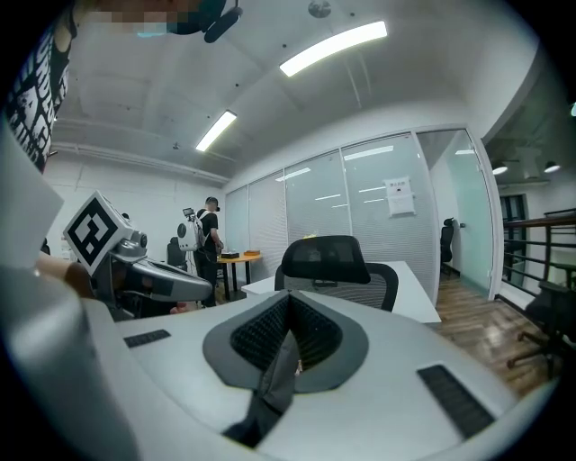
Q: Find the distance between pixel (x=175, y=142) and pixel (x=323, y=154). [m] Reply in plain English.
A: The estimated distance from pixel (x=323, y=154) to pixel (x=175, y=142) is 2.83 m.
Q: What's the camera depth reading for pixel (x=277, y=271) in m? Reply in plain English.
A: In this image, the depth of pixel (x=277, y=271) is roughly 0.66 m.
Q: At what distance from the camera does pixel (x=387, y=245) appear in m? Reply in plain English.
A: In this image, the depth of pixel (x=387, y=245) is roughly 1.50 m.
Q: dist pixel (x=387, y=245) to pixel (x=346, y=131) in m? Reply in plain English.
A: A straight line from pixel (x=387, y=245) to pixel (x=346, y=131) would be 1.83 m long.
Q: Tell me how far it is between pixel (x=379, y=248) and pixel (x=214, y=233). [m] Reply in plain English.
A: Pixel (x=214, y=233) lies at a distance from pixel (x=379, y=248) of about 2.23 m.
